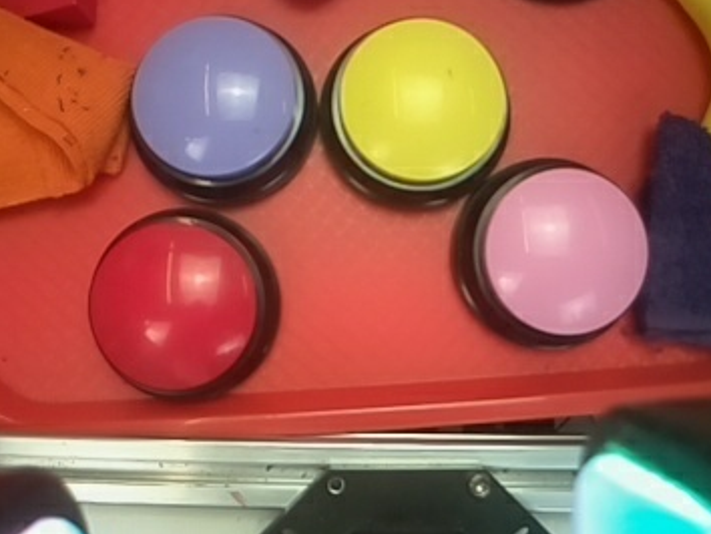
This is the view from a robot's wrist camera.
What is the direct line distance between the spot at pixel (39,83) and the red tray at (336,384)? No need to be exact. 19 cm
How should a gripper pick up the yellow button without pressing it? Grip its black base from the sides.
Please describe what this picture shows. The picture shows a red tray holding four domed push buttons with black bases, coloured blue, yellow, pink and red, with an orange cloth on the left and a dark blue cloth on the right.
